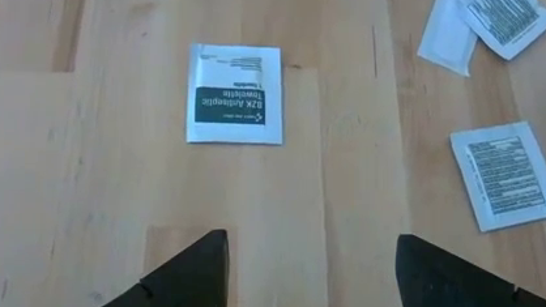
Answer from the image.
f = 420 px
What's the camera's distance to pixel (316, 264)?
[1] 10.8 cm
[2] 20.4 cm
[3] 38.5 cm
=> 2
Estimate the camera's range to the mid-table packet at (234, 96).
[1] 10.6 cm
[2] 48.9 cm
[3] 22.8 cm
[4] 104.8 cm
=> 3
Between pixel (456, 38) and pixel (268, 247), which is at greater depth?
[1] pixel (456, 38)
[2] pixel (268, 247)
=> 1
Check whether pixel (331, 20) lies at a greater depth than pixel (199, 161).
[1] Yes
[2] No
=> 1
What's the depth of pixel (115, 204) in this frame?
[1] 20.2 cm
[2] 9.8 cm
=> 1
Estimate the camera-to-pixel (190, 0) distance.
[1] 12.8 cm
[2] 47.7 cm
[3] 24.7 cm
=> 3
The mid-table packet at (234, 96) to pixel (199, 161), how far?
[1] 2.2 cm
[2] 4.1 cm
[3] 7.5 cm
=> 2
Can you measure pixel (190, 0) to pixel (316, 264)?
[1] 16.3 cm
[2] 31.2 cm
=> 1
